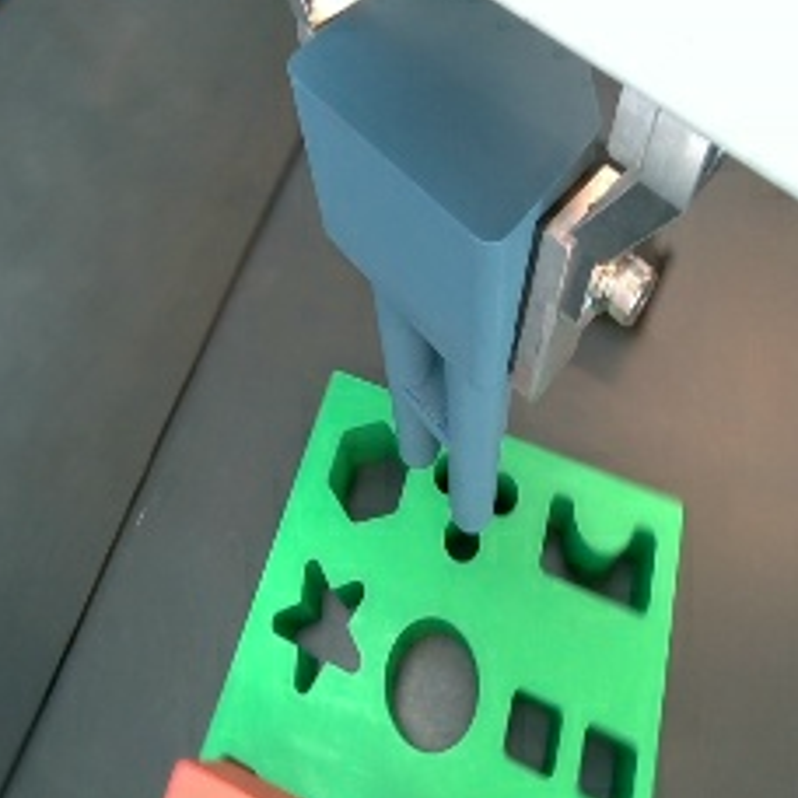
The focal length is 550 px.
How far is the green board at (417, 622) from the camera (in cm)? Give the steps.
True span ≈ 22.6 cm
Opposite edges: (268, 571), (658, 706)
Span in pixels = sqrt((658 - 268)^2 + (706 - 571)^2) = 413 px
Depth = focal length * true span / span in pixels = 550 * 22.6 / 413 = 30.1 cm
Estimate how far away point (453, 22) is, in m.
0.14
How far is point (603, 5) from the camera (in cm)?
7.3
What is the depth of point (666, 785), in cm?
31.6
